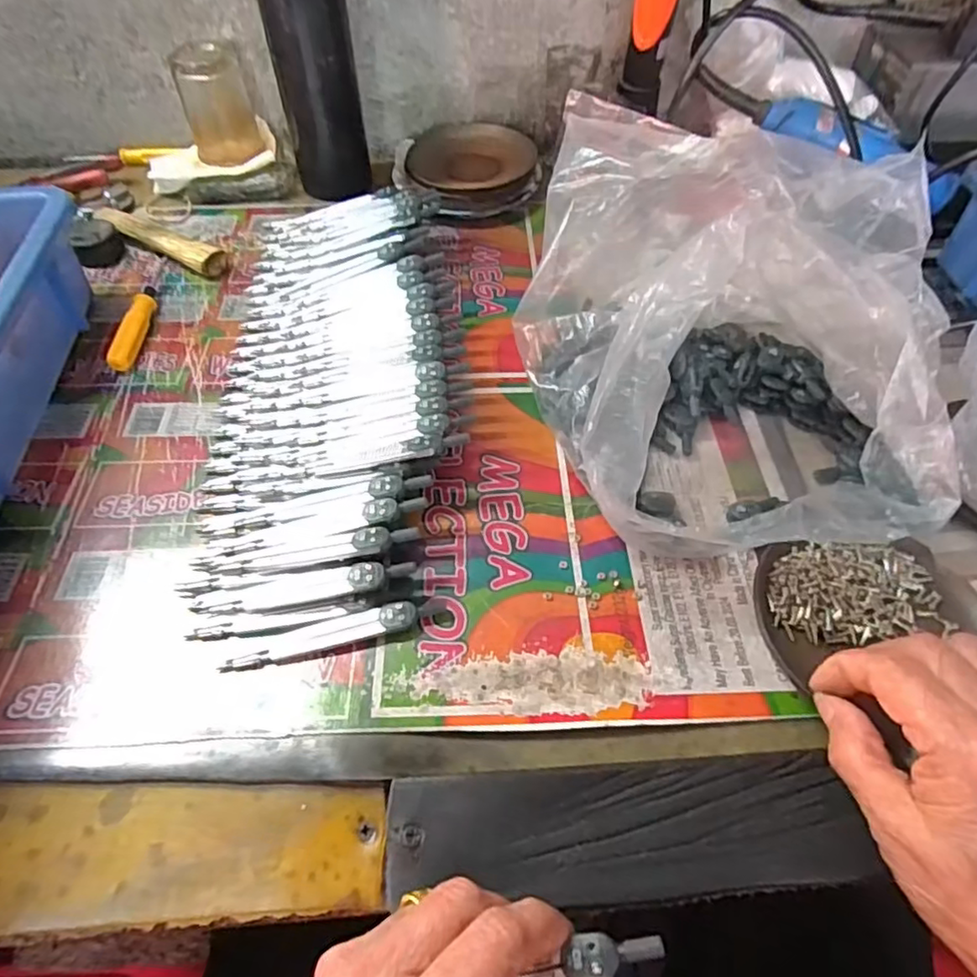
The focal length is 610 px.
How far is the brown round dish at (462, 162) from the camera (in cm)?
54.6
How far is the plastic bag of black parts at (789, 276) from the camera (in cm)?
36.9
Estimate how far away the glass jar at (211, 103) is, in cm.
53.7
